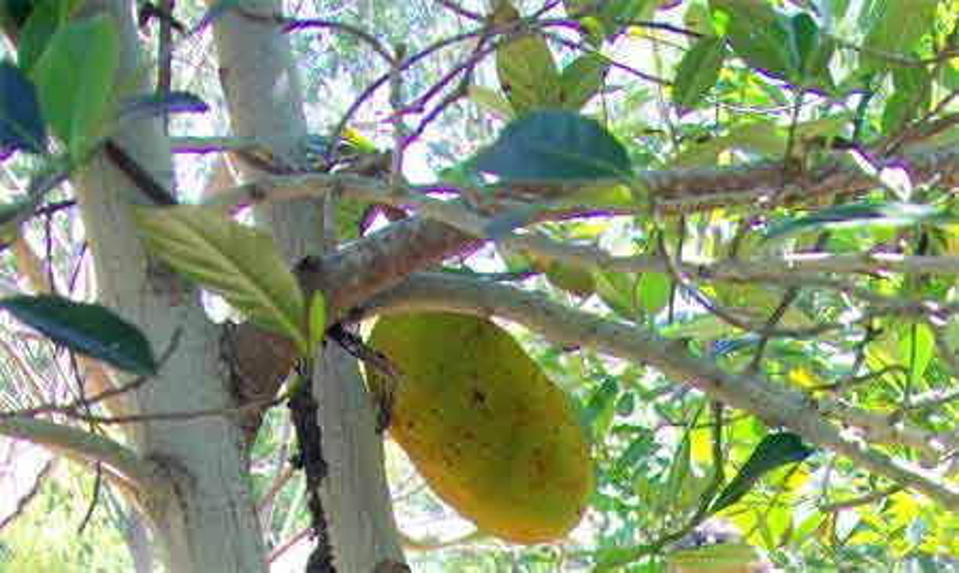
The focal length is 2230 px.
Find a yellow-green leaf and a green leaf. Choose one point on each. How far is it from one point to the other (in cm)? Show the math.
Yellow-green leaf: pixel (229, 265), depth ~ 164.8 cm
Green leaf: pixel (864, 218), depth ~ 152.5 cm
Difference in the image plane ~ 44.9 cm
Depth difference = 164.8 - 152.5 = 12.3 cm
Distance = sqrt(difference in the image plane**2 + depth difference**2) = sqrt(44.9**2 + 12.3**2) = 46.6 cm
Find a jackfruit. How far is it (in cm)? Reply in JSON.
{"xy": [484, 424], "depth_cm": 242.0}
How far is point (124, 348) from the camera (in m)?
1.591
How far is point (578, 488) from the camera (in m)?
2.469
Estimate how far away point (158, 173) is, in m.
1.934
